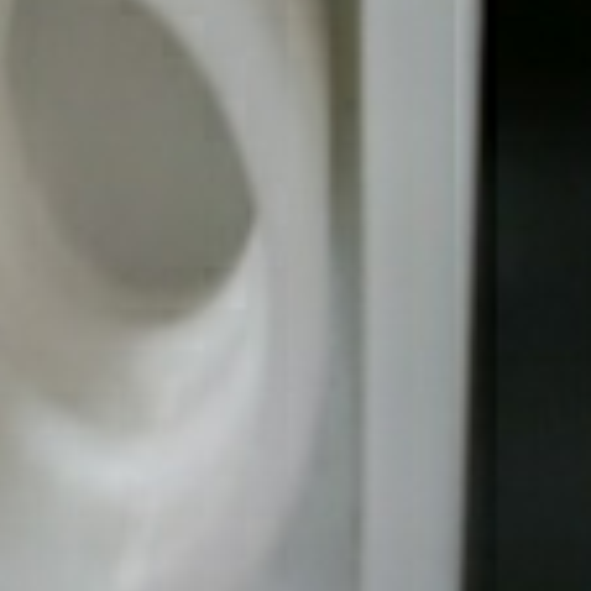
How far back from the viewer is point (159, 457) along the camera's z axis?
65 millimetres

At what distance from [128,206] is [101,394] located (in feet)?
0.044

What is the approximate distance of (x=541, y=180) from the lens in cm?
8.1

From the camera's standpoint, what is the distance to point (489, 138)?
8.1 cm

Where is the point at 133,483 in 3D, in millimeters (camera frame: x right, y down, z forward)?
(-12, 8, 64)

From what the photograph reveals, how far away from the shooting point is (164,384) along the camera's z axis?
0.231ft

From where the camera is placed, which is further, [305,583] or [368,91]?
[305,583]

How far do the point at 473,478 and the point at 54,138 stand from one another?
0.048 meters

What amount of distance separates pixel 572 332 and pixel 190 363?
0.041 m

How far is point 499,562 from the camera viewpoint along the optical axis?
0.308ft

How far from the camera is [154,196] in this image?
80mm

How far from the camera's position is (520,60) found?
78mm

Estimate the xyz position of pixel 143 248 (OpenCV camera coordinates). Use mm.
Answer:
(-15, -3, 80)

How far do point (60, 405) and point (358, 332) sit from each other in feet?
0.096

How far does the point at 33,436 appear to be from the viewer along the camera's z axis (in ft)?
0.215

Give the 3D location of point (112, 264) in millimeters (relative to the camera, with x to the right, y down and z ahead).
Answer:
(-18, -2, 81)

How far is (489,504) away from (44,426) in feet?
0.160

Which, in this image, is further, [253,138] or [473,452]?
[473,452]

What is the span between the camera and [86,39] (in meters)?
0.076

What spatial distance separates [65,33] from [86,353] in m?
0.017

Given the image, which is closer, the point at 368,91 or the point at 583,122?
the point at 368,91
